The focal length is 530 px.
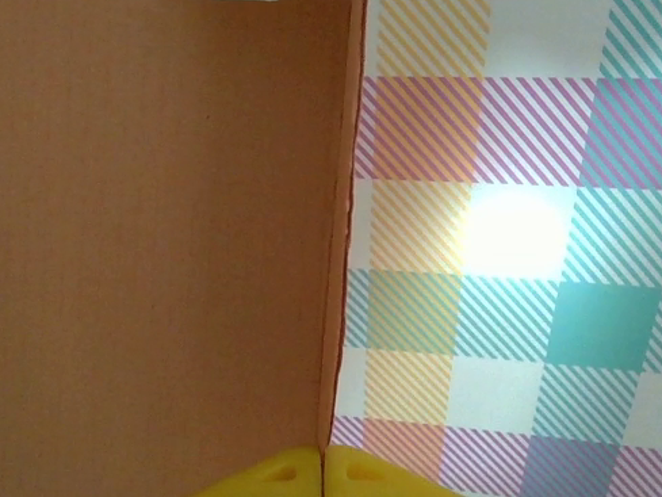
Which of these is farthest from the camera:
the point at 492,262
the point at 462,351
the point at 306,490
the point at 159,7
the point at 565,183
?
the point at 462,351

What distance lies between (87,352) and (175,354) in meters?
0.023

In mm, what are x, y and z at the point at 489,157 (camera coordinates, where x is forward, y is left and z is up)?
(465, -136, 77)

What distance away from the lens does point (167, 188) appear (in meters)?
0.126

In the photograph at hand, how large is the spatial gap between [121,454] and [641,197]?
46.3 cm

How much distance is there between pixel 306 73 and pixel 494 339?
44.8 centimetres

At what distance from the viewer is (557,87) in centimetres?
43.9

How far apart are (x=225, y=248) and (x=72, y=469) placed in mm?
72

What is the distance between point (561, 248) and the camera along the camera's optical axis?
0.481m

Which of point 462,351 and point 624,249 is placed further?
point 462,351

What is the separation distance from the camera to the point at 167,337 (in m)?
0.129

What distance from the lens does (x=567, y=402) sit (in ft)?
1.740

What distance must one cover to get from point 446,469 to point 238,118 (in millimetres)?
551

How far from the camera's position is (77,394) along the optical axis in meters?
0.132

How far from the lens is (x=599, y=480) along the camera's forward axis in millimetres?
554

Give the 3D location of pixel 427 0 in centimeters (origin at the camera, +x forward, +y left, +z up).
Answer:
(43.1, -7.6, 19.6)

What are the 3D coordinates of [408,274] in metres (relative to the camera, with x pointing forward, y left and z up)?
(0.510, -0.073, -0.025)

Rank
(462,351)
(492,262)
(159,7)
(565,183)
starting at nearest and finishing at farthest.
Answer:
(159,7) < (565,183) < (492,262) < (462,351)

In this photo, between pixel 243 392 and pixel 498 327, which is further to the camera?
pixel 498 327

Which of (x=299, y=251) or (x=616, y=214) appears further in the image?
(x=616, y=214)

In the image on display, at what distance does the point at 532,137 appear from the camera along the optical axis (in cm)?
45.4

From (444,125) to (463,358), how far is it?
0.750ft

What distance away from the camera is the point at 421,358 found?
1.765 feet
